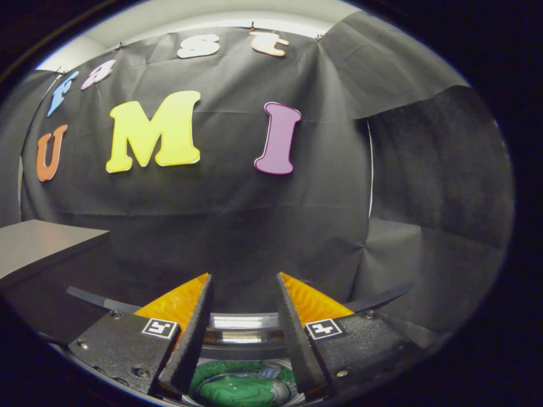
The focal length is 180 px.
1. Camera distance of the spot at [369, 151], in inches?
I'd say 23.6 in.
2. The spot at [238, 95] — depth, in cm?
Estimated at 53.8 cm.
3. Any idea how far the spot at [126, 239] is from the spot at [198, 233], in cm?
Estimated: 30.3 cm.
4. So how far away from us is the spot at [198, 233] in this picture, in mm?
It's roughly 600 mm from the lens.
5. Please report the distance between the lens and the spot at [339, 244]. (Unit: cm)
Its depth is about 64.0 cm.
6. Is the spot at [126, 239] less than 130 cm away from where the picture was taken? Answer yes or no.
Yes.
